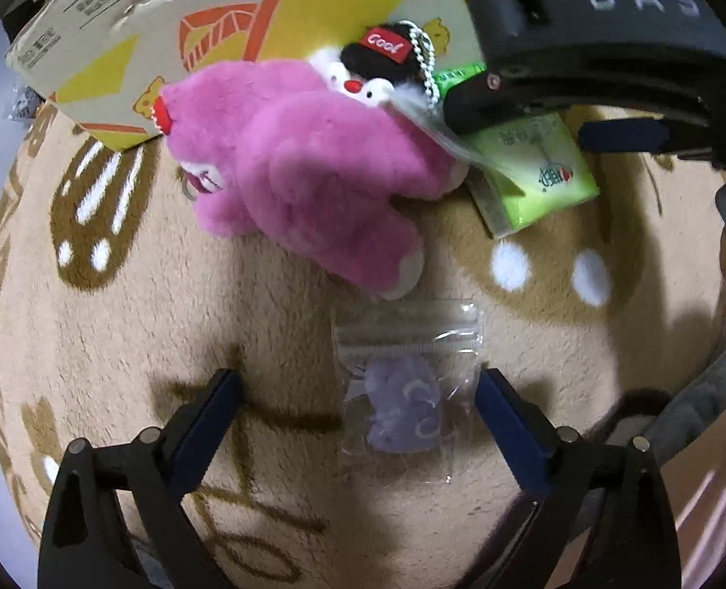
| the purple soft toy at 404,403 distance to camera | 0.111 meters. |
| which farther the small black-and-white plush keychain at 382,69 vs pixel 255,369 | Pixel 255,369. |
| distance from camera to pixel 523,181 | 0.100 meters. |
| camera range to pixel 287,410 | 0.114 meters. |
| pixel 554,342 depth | 0.115 meters. |
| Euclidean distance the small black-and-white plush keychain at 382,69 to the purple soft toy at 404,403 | 0.130 meters. |
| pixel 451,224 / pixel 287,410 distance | 0.104 meters. |
